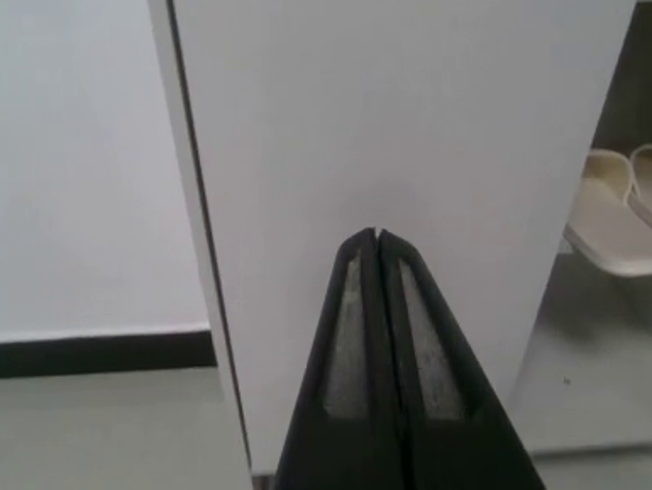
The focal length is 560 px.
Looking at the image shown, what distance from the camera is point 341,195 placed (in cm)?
31.4

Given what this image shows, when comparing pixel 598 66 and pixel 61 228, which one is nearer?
pixel 598 66

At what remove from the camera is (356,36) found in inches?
10.39

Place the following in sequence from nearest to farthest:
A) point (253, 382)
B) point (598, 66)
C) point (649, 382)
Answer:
point (598, 66)
point (253, 382)
point (649, 382)

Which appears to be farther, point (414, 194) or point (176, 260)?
point (176, 260)

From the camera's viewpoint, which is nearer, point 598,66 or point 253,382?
point 598,66

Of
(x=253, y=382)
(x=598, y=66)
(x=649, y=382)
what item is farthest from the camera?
(x=649, y=382)

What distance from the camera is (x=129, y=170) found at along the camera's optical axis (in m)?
0.573

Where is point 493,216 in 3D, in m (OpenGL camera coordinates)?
(0.100, 0.017, -0.334)

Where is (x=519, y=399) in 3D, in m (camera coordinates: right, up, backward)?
(0.192, -0.153, -0.545)

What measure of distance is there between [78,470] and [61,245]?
258 millimetres

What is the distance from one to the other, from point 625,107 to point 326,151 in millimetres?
423

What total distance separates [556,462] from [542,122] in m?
0.455

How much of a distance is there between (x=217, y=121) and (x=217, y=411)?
490 mm

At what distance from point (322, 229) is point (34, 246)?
433 mm

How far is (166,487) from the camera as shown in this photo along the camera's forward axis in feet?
2.006

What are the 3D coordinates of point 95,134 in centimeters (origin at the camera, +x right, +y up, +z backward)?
(-22.3, 10.6, -54.9)

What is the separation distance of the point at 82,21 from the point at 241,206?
11.61 inches

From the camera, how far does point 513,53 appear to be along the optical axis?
0.276 meters

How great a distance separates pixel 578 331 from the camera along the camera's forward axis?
61.3cm

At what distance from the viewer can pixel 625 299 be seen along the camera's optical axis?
64.9cm

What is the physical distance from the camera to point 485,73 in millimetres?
281

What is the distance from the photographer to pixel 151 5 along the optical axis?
0.806ft
